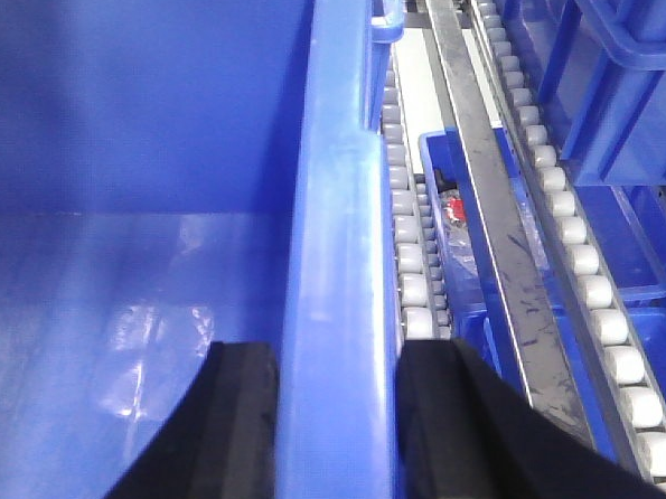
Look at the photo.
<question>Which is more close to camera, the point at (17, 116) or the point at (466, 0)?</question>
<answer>The point at (17, 116) is nearer.</answer>
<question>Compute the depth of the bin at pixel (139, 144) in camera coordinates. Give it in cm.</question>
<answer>About 28.9 centimeters.</answer>
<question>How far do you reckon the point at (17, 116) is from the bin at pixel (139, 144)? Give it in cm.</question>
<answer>Approximately 5.9 centimeters.</answer>
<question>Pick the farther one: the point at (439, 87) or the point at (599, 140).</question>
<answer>That would be the point at (439, 87).</answer>
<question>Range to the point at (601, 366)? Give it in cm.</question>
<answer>Roughly 43.2 centimeters from the viewpoint.</answer>
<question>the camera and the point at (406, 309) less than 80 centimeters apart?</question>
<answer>yes</answer>
